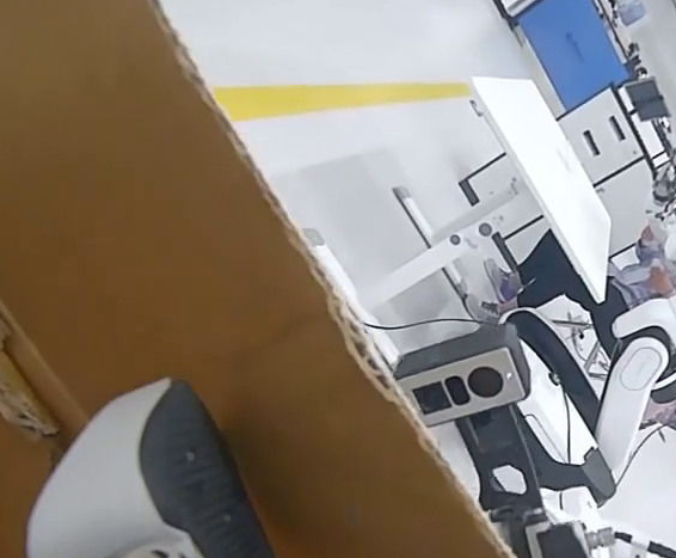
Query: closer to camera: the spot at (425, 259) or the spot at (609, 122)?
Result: The spot at (425, 259).
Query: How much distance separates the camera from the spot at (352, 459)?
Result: 4.5 inches.
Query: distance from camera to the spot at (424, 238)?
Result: 91.2 inches.
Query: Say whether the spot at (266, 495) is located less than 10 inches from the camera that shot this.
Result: Yes.
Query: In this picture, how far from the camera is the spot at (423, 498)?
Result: 4.3 inches.
